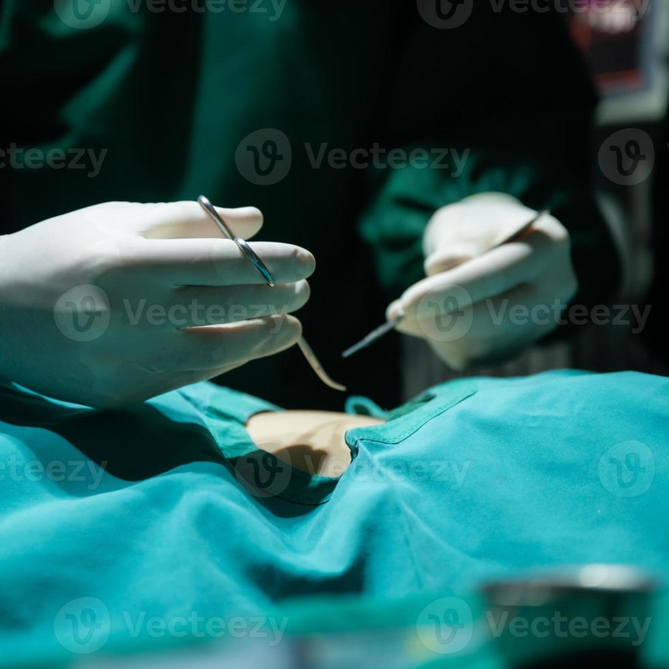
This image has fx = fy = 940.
> For this image, determine the depth of the thin metal forceps at pixel (272, 284).
A) 237 mm
B) 650 mm
C) 464 mm
D) 332 mm
C) 464 mm
